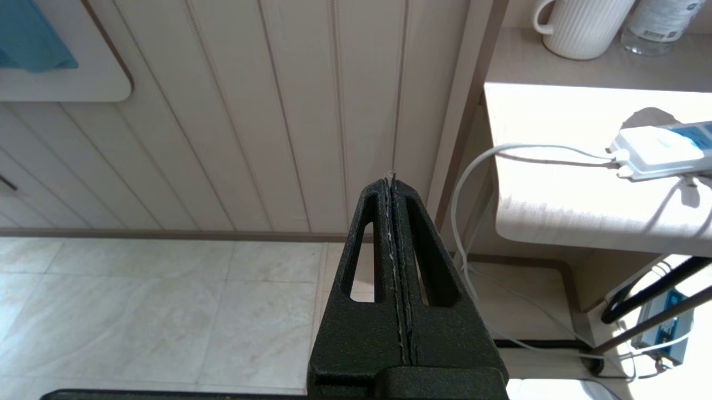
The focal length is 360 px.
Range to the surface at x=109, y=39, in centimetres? Looks like 62 centimetres.
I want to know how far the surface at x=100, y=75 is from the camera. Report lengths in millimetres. I'd estimate 667 millimetres.
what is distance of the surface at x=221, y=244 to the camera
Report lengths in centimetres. 110 centimetres from the camera.
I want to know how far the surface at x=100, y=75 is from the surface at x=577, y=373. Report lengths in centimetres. Best guess: 124 centimetres.
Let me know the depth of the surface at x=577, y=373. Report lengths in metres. 0.89 metres.
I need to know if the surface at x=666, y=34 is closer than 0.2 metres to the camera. nope
